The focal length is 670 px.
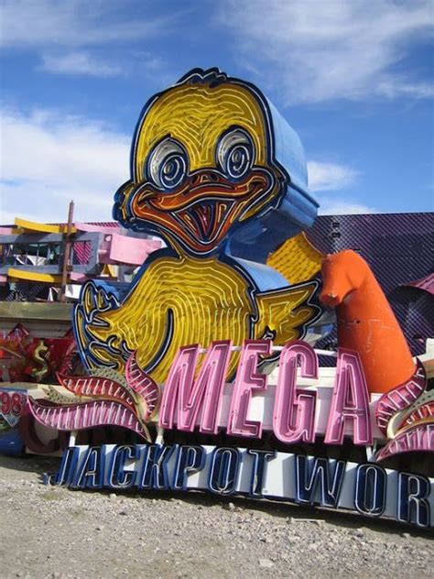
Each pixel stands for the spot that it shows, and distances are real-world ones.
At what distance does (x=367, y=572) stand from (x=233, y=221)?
4.82 meters

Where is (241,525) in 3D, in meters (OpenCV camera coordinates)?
(0.25, 2.47, 7.02)

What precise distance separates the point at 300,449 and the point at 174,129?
15.8 ft

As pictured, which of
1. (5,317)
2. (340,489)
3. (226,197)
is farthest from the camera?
(5,317)

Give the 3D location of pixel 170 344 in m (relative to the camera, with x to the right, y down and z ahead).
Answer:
(-0.63, 0.75, 9.19)

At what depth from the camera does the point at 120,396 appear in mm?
8688

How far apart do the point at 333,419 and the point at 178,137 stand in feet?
15.2

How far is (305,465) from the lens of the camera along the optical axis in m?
7.46

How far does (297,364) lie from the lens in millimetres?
7785

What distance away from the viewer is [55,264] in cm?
1911

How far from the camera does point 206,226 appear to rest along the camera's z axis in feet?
30.6

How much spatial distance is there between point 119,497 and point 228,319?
2642mm

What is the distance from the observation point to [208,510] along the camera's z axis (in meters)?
7.66

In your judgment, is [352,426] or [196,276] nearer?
[352,426]

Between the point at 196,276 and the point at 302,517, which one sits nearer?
the point at 302,517

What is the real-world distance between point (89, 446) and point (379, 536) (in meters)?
3.89

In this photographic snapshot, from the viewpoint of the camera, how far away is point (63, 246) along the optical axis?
18062 millimetres

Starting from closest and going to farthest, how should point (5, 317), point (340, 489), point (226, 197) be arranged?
point (340, 489) → point (226, 197) → point (5, 317)

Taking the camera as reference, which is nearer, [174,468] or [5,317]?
[174,468]

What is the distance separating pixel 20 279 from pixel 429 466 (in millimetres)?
13227

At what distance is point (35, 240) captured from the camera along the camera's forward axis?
18.3m

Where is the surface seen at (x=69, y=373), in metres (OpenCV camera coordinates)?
(-2.72, 1.54, 12.32)

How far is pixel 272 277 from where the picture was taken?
9336mm
